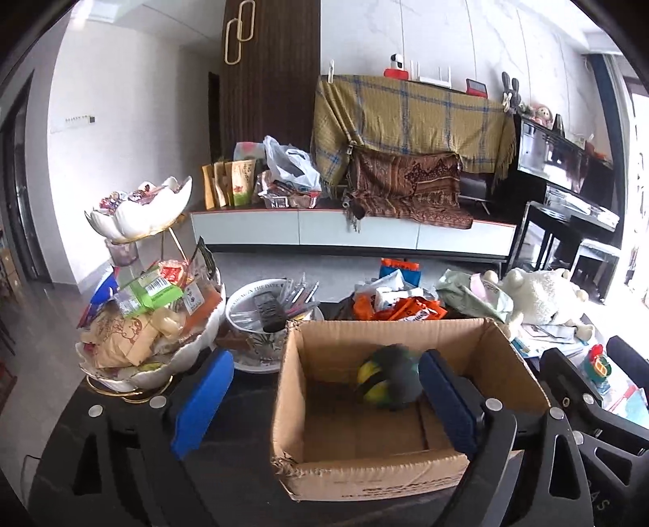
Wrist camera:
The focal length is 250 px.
<question>Which of the two, the spot at (198, 452) or the spot at (150, 407), is further from the camera?</question>
<answer>Out of the spot at (198, 452) and the spot at (150, 407), the one further from the camera is the spot at (198, 452).</answer>
<question>distance camera the spot at (535, 278)
(Unit: m)</question>
<answer>The spot at (535, 278) has a depth from the camera of 0.374 m.</answer>
<question>farther from camera: the spot at (232, 86) or the spot at (221, 434)?</question>
<answer>Comparing how far the spot at (232, 86) and the spot at (221, 434) are from the camera, the farther is the spot at (232, 86).</answer>
